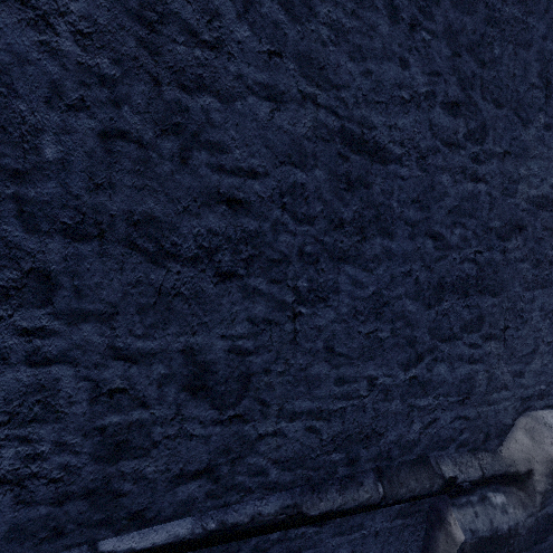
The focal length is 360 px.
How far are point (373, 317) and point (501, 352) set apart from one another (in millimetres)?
1325

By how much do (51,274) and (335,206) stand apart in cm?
145

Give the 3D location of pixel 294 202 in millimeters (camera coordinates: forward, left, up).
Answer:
(2007, -107, 397)

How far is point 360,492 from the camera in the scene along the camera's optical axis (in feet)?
7.34

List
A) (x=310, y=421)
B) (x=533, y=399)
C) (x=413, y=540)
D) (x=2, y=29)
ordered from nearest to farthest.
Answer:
(x=2, y=29) < (x=310, y=421) < (x=413, y=540) < (x=533, y=399)

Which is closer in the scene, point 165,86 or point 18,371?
point 18,371

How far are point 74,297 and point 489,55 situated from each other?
3.00 m

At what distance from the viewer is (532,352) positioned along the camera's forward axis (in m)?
2.83

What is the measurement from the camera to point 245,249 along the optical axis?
1912 millimetres

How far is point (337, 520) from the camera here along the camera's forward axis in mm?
2305

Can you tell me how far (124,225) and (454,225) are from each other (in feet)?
6.96

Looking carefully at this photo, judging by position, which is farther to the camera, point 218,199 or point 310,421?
point 310,421

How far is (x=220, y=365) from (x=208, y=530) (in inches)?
35.6

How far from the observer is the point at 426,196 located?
7.83ft

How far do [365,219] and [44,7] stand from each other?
1.72m

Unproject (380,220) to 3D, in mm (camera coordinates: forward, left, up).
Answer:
(2247, -664, 345)

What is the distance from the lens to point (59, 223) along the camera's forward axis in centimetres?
159

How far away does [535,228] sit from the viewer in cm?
275

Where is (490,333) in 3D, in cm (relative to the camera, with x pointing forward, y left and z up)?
(269, -172, -46)

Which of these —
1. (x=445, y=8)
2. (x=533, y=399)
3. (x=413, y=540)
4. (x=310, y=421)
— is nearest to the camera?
(x=310, y=421)

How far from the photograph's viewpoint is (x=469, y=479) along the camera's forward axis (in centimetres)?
257

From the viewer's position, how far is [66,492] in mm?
1657

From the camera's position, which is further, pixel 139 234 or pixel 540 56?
pixel 540 56
